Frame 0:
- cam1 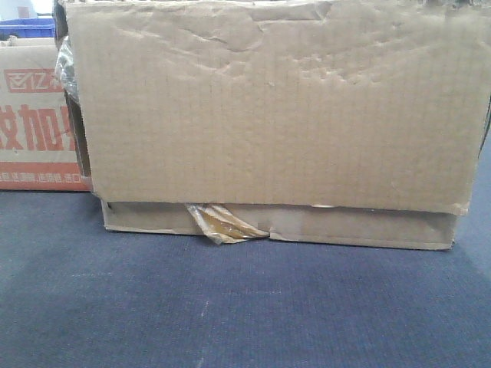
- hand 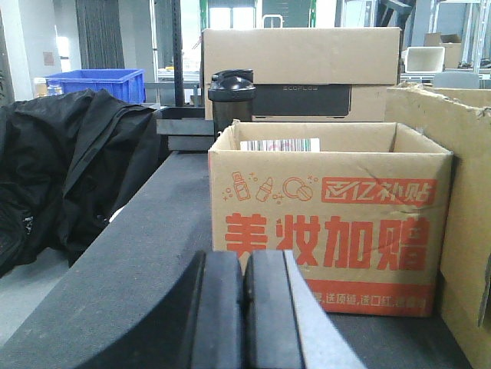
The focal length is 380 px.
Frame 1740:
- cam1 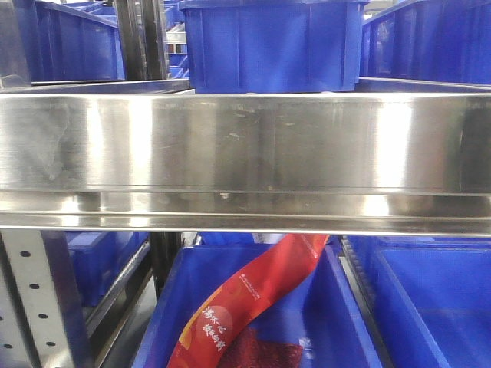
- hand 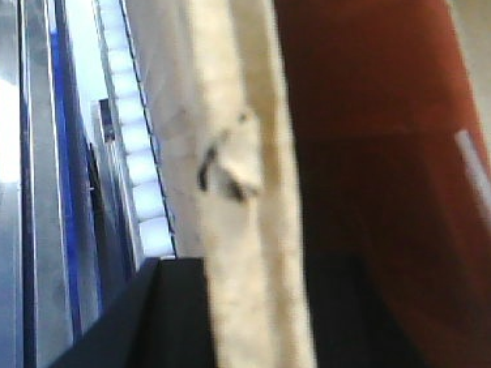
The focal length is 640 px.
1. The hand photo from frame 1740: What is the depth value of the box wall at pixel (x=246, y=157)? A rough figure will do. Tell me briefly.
Measured from the camera, the box wall at pixel (x=246, y=157) is 72 mm away.
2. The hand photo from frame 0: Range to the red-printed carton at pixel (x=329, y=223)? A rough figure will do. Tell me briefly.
The estimated depth of the red-printed carton at pixel (x=329, y=223) from the camera is 339 mm.
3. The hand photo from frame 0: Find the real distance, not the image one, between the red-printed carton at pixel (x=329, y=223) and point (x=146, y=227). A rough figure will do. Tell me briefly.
The real-world distance between the red-printed carton at pixel (x=329, y=223) and point (x=146, y=227) is approximately 293 mm.
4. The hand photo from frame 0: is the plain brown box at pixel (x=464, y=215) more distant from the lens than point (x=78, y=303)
no
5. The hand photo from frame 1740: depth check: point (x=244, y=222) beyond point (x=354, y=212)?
no
